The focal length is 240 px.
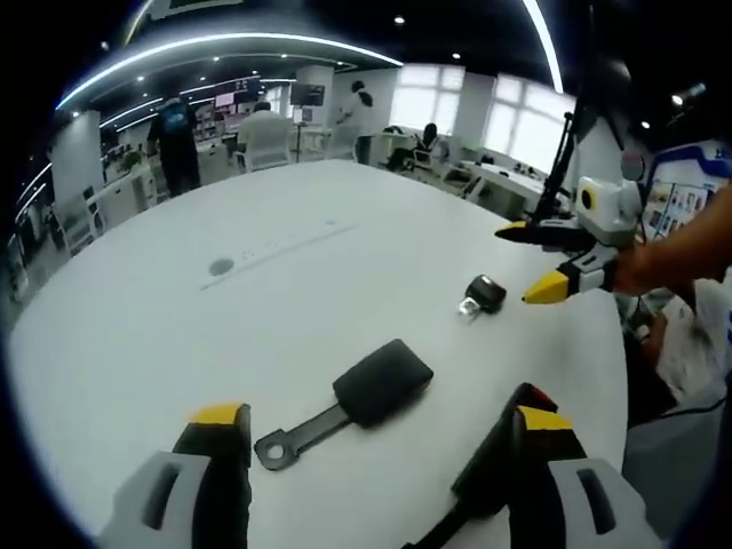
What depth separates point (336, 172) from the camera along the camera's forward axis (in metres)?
0.82

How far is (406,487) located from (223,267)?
35.8 centimetres

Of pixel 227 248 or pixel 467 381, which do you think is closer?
pixel 467 381

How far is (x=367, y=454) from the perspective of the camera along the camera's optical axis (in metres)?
0.16

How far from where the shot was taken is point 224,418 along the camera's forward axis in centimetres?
7.1

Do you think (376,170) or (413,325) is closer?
(413,325)

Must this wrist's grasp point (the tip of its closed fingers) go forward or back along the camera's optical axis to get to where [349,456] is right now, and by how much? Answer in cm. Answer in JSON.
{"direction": "forward", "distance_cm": 4.2}

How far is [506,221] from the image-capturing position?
0.65 meters

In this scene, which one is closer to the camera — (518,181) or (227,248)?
(227,248)

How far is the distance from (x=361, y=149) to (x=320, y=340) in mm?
3888

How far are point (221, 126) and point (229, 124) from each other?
137 mm

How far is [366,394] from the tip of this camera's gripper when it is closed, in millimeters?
69

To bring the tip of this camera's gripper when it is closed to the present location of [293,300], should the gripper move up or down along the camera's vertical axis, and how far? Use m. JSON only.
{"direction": "up", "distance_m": 0.053}

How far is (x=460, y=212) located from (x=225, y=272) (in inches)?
23.22

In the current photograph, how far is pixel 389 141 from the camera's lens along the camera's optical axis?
146.75 inches

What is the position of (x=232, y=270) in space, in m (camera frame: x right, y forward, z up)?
(-0.210, 0.308, 0.037)

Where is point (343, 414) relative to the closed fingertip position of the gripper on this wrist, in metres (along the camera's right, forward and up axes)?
(-0.031, 0.065, -0.039)

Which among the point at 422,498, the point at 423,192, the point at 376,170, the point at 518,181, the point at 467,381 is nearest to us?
the point at 422,498

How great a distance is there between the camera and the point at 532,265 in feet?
1.45

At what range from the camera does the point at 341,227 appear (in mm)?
442

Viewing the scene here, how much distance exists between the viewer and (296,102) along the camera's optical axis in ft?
9.17

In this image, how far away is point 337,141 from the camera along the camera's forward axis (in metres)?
2.93

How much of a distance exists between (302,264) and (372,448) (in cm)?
26.1

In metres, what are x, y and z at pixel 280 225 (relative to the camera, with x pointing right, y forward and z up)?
(-0.184, 0.424, 0.133)

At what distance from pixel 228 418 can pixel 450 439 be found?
0.18 metres

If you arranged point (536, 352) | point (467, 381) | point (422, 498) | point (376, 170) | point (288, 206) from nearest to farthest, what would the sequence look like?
point (422, 498)
point (467, 381)
point (536, 352)
point (288, 206)
point (376, 170)

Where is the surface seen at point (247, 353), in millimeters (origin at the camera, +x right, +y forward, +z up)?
(-129, 213, -58)
